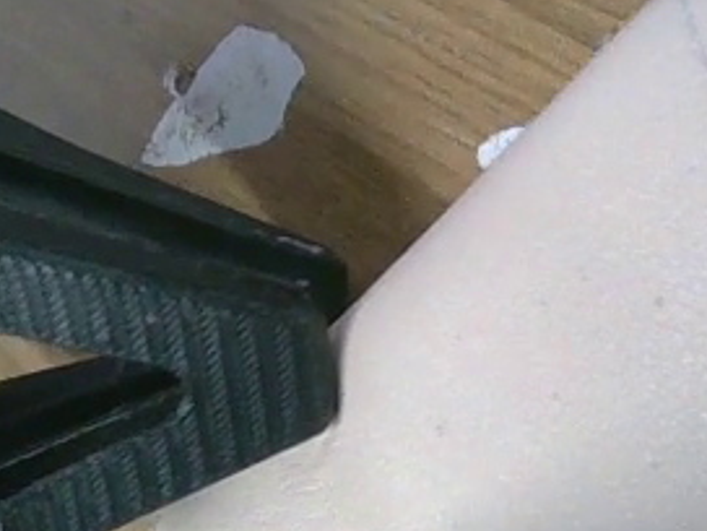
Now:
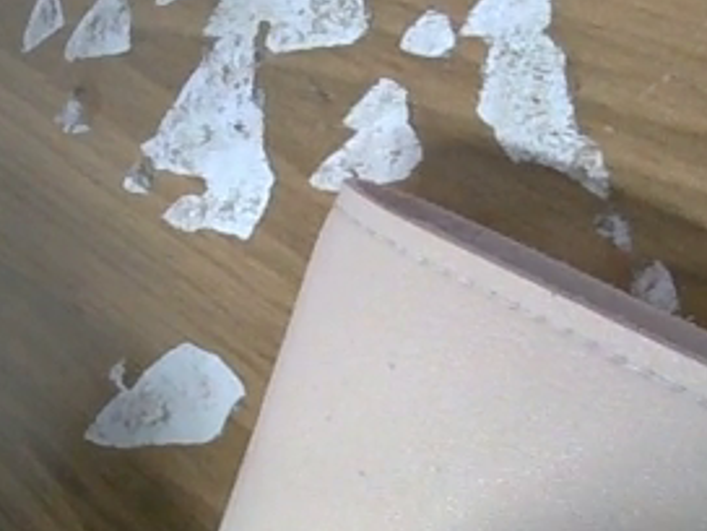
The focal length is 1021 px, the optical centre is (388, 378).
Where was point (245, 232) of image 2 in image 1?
out of view
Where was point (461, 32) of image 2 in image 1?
out of view
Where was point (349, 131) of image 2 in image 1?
out of view
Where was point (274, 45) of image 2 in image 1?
out of view
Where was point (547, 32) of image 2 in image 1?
out of view
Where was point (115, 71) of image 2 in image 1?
out of view
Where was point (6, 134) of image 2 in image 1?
out of view
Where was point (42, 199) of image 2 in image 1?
out of view
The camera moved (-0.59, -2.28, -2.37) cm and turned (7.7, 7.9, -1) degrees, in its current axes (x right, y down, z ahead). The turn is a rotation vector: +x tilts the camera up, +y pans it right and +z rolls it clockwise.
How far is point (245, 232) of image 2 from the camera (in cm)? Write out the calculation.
In image 1: out of view, so can't triangulate
Depth ~ 14.8 cm
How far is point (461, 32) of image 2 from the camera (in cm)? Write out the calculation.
In image 1: out of view, so can't triangulate
Depth ~ 12.5 cm
